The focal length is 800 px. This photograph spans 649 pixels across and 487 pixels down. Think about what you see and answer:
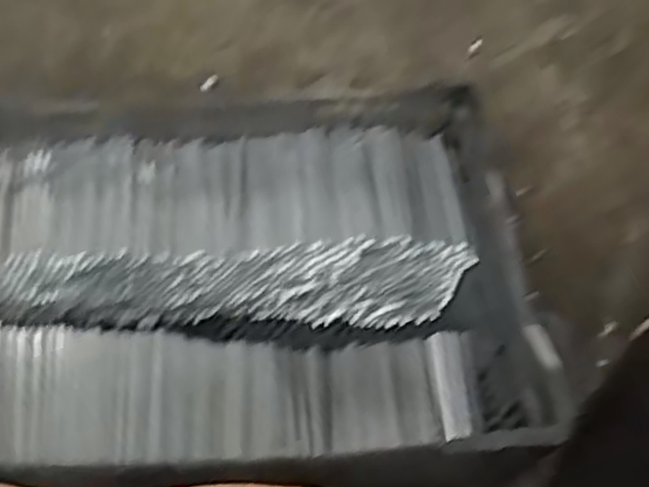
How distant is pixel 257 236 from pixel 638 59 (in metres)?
0.689

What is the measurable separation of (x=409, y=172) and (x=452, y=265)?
4.41 inches

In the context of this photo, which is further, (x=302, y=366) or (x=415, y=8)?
(x=415, y=8)

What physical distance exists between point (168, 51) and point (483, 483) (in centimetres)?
74.8

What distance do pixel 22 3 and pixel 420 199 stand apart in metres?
0.719

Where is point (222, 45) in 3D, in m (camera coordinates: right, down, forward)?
(-0.155, -0.295, 1.211)

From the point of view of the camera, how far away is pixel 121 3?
1.198 meters

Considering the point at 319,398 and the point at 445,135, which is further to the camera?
the point at 445,135

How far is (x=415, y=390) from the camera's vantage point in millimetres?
866

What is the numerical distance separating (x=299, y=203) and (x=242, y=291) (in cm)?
12.3

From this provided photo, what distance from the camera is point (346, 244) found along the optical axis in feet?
2.813

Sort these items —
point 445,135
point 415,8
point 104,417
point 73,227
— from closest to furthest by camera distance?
point 104,417
point 73,227
point 445,135
point 415,8

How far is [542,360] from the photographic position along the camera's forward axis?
2.431ft

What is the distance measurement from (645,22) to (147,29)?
0.728m

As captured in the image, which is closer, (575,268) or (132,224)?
(132,224)

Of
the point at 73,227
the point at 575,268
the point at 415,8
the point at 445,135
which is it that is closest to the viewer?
the point at 73,227

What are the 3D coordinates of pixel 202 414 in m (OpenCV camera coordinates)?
(-0.121, 0.169, 0.772)

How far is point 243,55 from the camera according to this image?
1.218m

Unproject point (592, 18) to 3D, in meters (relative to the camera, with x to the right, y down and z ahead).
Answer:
(0.392, -0.333, 1.287)

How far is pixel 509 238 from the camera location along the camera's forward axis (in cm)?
80.0

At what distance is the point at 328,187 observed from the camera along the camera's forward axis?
0.882 meters

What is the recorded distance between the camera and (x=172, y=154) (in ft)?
2.904

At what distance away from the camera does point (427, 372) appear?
87.5 cm
